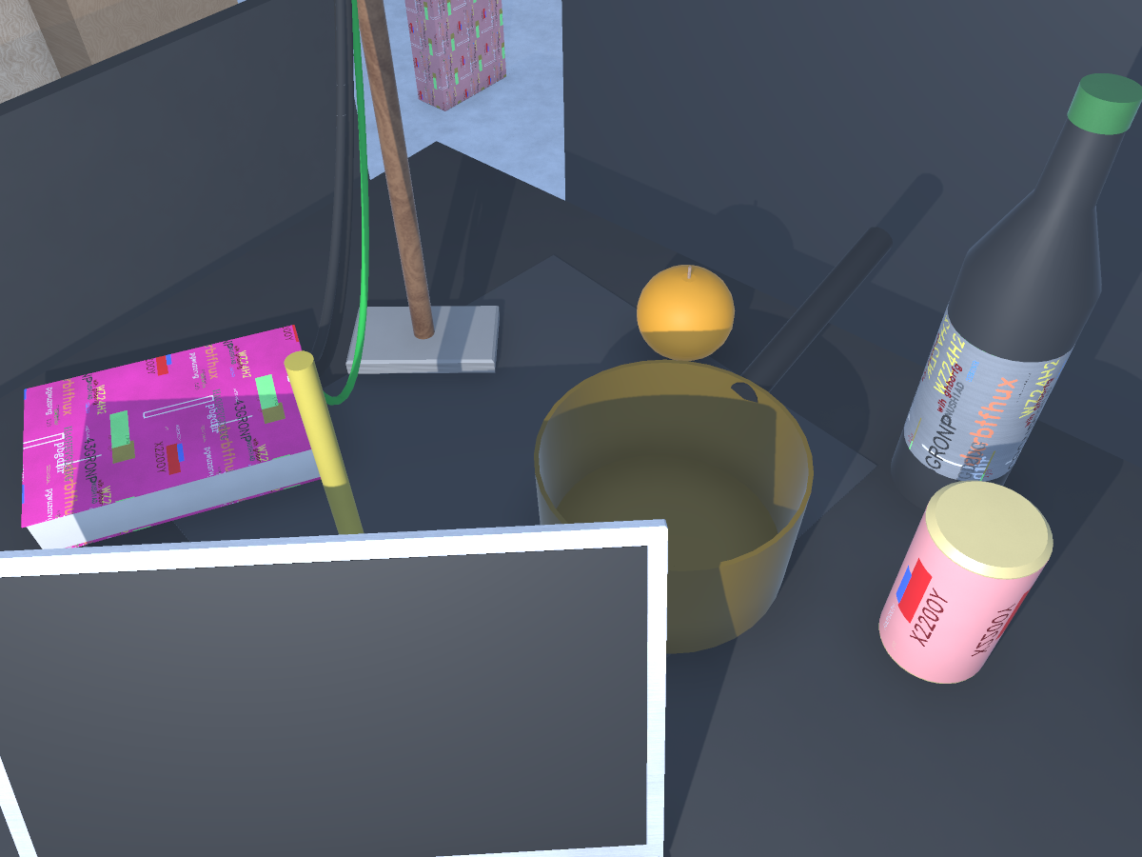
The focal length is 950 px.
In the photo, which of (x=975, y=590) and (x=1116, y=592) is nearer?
(x=975, y=590)

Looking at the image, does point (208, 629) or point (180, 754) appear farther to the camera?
point (180, 754)

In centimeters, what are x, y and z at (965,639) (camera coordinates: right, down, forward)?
(22.4, 12.0, 54.0)

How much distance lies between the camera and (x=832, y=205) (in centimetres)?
100.9

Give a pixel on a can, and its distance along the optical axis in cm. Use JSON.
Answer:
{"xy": [963, 580], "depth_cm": 50.5}

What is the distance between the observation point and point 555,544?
0.421 metres

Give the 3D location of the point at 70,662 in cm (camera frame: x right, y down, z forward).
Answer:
(-22.9, 10.7, 43.6)

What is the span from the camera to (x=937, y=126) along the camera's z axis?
88.3 centimetres

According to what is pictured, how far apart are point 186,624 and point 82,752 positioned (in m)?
0.096

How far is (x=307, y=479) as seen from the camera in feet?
2.277

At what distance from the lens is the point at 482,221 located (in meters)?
0.914

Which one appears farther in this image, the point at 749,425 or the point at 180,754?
the point at 749,425

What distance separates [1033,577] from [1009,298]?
15.5 centimetres

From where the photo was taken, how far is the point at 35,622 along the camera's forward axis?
1.397 feet

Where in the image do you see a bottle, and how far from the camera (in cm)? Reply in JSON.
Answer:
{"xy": [1016, 308], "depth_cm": 53.4}

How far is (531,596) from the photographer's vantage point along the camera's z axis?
431 millimetres

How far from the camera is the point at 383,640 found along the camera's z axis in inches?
17.24

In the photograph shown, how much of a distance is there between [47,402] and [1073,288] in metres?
0.692

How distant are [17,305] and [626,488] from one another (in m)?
0.613
